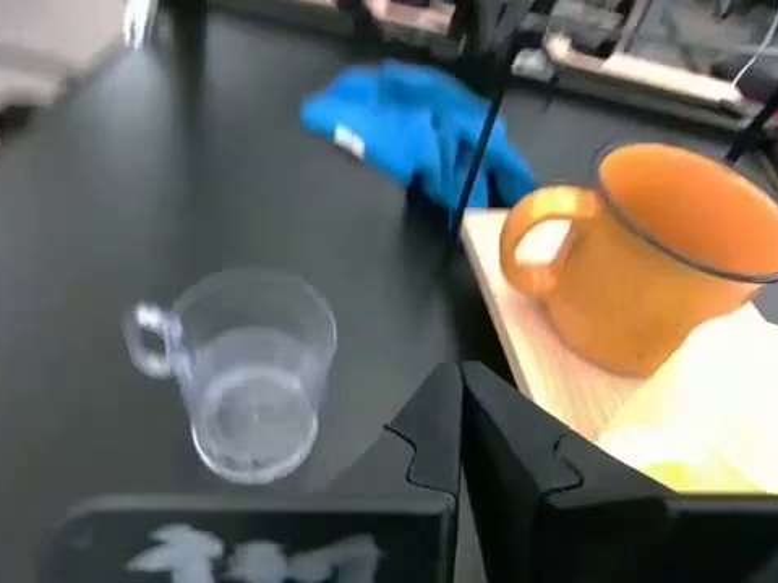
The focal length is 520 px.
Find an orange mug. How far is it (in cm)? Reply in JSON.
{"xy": [654, 243], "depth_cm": 23.0}
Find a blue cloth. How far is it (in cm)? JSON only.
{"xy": [394, 110], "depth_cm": 50.2}
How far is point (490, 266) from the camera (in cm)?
34.5
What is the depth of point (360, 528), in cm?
3.5
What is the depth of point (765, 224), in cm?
27.1
